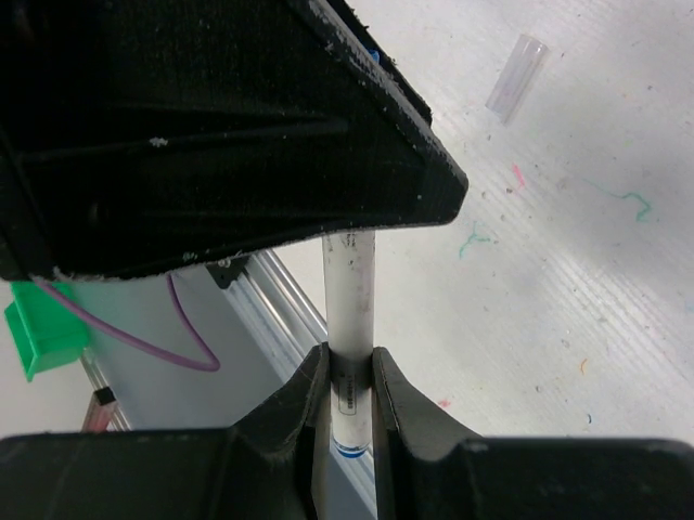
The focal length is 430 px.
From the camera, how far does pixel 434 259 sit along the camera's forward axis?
0.289 m

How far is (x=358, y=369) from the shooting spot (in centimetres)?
13.7

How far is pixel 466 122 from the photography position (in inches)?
10.08

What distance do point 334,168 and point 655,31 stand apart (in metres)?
0.199

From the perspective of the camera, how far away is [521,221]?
0.247 metres

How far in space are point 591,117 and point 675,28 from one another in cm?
4.6

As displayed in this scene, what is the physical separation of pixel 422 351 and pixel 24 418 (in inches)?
31.99

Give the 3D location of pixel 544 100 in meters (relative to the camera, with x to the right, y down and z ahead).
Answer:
(0.101, -0.089, 0.226)

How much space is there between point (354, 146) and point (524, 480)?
0.208 feet

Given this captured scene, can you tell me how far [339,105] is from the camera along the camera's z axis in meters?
0.074

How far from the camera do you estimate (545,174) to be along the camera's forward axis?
9.21 inches

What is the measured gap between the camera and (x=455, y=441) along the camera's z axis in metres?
0.069

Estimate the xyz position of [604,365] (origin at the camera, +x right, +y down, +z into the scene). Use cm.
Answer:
(13.8, 5.5, 23.5)

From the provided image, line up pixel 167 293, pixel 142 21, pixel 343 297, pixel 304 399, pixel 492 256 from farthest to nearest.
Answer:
pixel 167 293 → pixel 492 256 → pixel 343 297 → pixel 304 399 → pixel 142 21

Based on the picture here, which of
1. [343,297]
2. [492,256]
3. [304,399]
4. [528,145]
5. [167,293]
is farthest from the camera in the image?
[167,293]

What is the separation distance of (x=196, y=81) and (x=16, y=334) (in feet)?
2.916

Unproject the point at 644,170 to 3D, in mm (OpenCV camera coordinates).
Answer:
(141, -47, 205)

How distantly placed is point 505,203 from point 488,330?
8.3cm

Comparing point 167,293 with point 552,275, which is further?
point 167,293

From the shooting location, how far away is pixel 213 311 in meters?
0.475

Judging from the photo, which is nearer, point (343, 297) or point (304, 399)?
point (304, 399)

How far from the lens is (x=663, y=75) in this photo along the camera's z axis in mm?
193

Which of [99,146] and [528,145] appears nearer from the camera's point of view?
[99,146]
